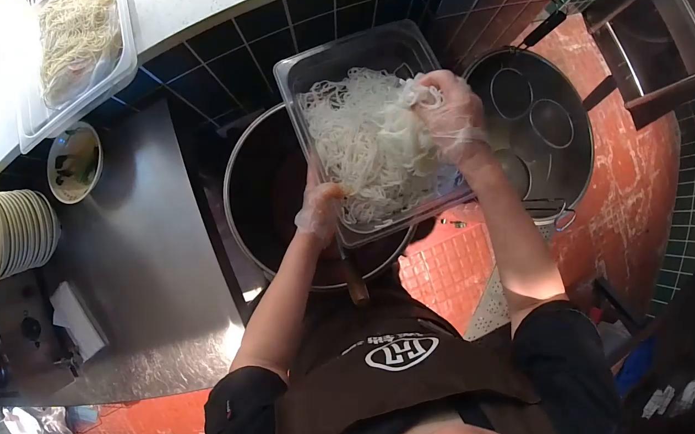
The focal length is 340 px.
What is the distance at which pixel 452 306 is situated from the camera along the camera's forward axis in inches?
53.78

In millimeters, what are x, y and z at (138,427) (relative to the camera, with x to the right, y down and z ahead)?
(-1067, 1151, 1273)

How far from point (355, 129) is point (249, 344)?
0.37 m

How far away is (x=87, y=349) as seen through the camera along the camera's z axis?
54.0 centimetres

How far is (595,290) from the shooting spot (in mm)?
1346

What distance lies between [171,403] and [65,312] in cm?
105.2

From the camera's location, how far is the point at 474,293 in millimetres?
1369

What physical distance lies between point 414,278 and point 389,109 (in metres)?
1.03

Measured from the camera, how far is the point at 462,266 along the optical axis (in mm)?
1370

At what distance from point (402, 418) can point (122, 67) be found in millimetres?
506

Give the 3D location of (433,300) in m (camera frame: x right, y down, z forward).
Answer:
(0.368, 0.351, 1.363)

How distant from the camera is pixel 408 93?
0.39m

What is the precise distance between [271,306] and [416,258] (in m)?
0.99

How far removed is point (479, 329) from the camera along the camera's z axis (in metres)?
1.36

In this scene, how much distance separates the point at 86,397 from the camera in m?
0.57

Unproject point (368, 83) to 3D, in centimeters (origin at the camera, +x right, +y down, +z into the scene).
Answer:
(4.1, -23.6, 56.8)

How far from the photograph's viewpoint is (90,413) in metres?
0.99
